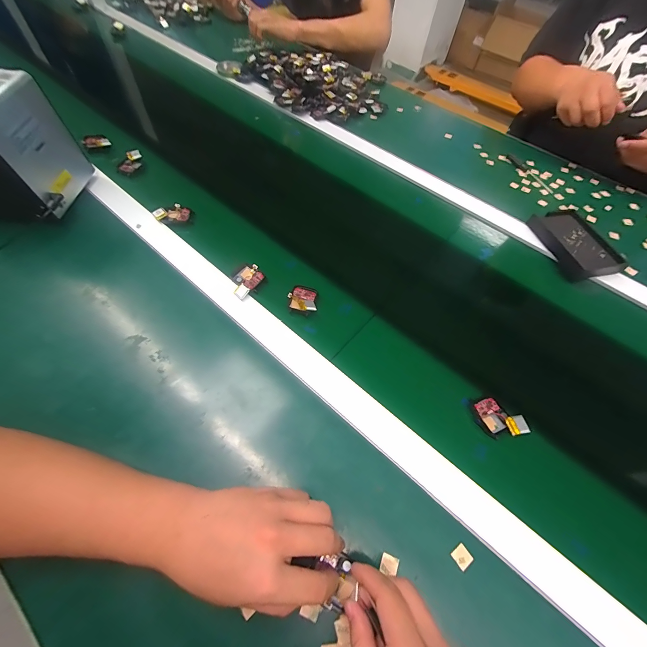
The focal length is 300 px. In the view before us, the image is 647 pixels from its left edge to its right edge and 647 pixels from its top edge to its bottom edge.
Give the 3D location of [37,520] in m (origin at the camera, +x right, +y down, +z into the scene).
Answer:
(-0.219, 0.151, 0.230)

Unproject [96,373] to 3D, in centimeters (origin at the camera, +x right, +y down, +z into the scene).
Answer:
(-26.5, 5.8, 35.1)

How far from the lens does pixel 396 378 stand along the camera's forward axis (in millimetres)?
525

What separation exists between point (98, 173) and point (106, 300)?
0.867 ft

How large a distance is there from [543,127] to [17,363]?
1.145 metres

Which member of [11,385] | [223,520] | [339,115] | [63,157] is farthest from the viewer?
[339,115]

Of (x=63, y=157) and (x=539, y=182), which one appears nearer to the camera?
(x=63, y=157)

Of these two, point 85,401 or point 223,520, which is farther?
point 85,401

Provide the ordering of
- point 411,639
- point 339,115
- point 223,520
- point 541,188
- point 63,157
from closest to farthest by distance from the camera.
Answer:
point 411,639 → point 223,520 → point 63,157 → point 541,188 → point 339,115

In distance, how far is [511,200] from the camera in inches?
23.62

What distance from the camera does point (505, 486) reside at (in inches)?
16.92

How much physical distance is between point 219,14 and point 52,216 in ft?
3.529

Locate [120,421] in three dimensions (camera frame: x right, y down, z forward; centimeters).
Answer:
(-22.3, 10.7, 33.0)

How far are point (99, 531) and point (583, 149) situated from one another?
3.602 ft

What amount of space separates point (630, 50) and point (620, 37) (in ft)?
0.109

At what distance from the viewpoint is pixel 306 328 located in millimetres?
403

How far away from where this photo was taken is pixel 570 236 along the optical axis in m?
0.508

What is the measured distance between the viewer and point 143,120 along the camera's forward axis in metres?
1.191

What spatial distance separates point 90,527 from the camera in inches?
9.27

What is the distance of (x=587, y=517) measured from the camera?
357mm

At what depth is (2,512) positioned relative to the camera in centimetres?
22.5

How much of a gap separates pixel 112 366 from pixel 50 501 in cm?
15.2

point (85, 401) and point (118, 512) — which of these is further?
point (85, 401)
